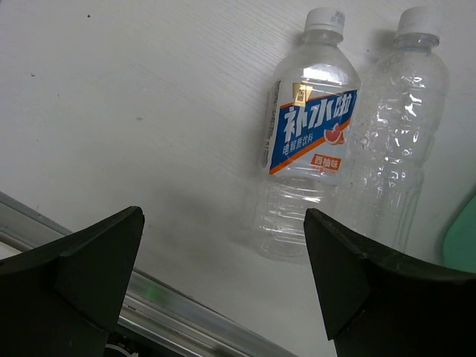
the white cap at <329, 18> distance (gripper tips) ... 7 inches
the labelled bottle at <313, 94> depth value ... 8 inches
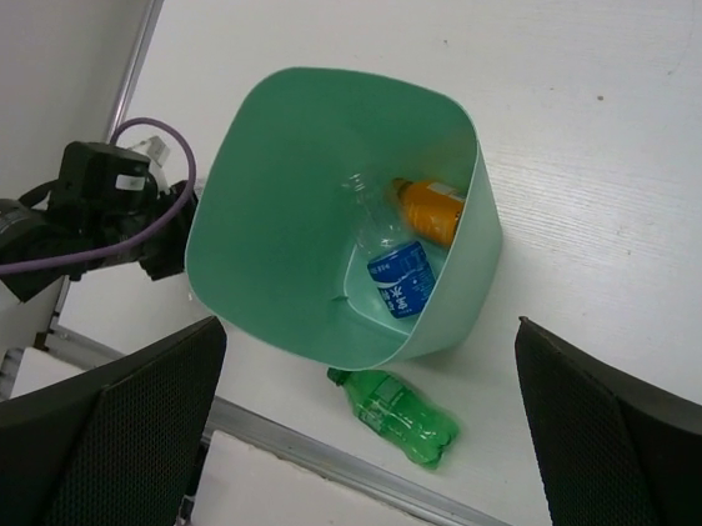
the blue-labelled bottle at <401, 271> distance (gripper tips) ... 15 inches
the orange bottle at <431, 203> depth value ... 21 inches
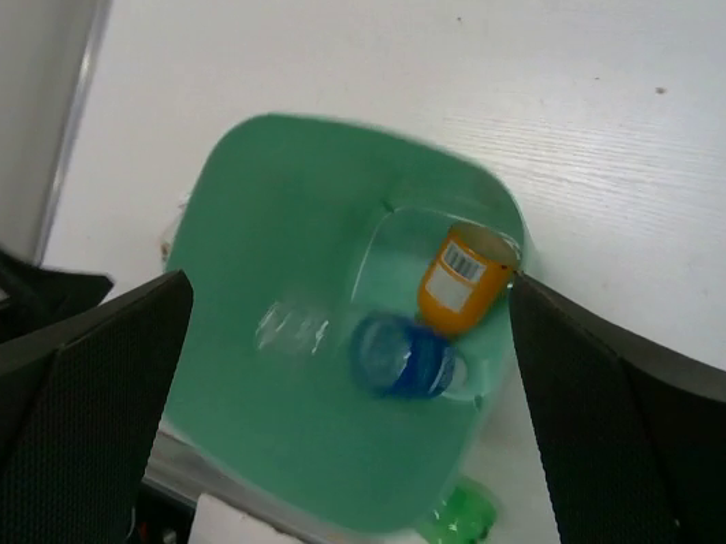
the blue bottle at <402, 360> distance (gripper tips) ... 12 inches
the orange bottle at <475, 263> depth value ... 18 inches
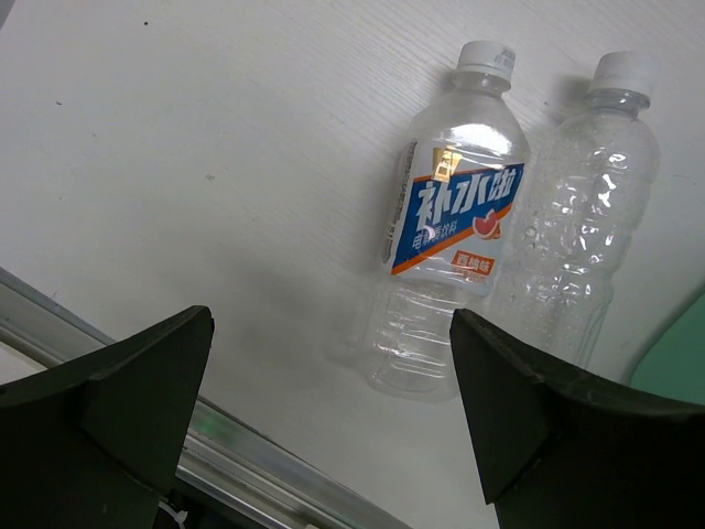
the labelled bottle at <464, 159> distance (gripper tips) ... 4 inches
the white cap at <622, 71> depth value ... 9 inches
